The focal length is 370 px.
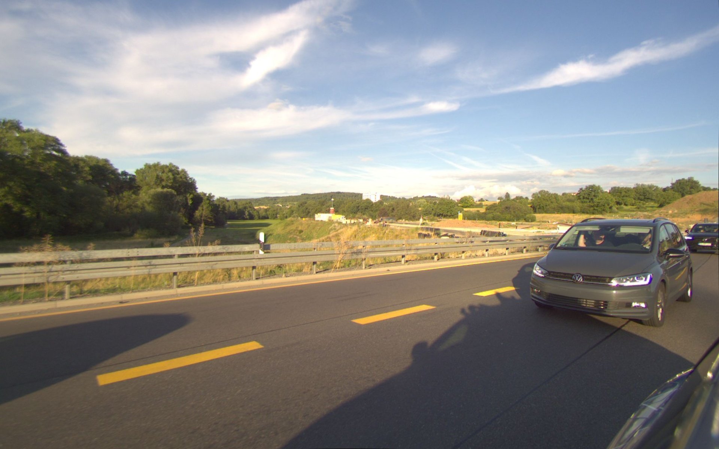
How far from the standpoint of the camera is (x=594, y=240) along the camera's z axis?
7.46m

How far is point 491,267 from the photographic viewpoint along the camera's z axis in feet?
42.4

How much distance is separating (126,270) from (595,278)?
8.69m

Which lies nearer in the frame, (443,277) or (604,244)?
(604,244)

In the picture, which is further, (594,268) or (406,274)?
(406,274)

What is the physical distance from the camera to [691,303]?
6999mm

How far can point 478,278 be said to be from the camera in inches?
403

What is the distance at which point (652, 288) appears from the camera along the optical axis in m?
5.24

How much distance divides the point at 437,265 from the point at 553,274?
290 inches

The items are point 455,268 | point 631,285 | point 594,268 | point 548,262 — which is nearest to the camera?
point 631,285

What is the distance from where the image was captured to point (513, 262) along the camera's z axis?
1459cm

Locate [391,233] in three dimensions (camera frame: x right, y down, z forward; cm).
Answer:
(761, 261, 7672)

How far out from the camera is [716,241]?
19.6m

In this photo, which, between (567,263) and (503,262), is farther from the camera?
(503,262)

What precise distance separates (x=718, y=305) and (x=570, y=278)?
347 centimetres

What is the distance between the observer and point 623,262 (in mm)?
5573

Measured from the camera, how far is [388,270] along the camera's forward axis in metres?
12.0

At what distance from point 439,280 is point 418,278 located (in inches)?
28.0

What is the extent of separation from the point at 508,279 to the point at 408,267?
3437 mm

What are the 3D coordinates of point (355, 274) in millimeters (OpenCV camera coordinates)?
(25, 1531, 10941)

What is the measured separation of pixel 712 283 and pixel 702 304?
139 inches

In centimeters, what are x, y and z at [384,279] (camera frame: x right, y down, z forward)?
(78, 154, 996)

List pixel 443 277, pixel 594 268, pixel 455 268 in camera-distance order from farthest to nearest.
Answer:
1. pixel 455 268
2. pixel 443 277
3. pixel 594 268
